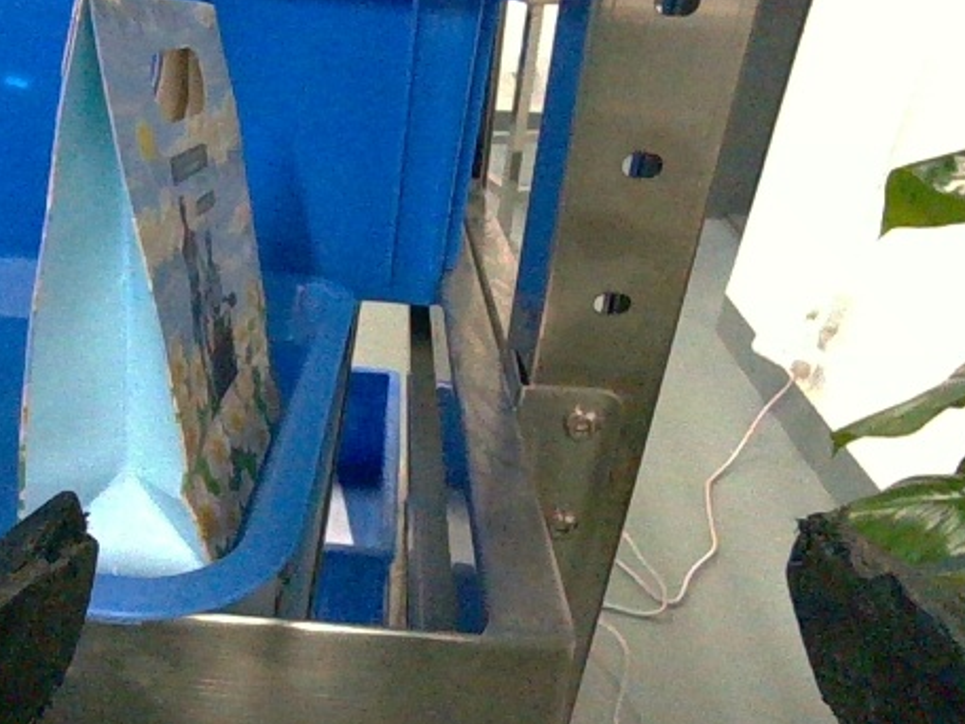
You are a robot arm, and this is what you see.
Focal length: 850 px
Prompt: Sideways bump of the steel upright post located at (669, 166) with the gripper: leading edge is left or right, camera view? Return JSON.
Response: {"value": "right"}

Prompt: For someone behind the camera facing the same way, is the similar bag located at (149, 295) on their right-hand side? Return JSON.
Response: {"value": "no"}

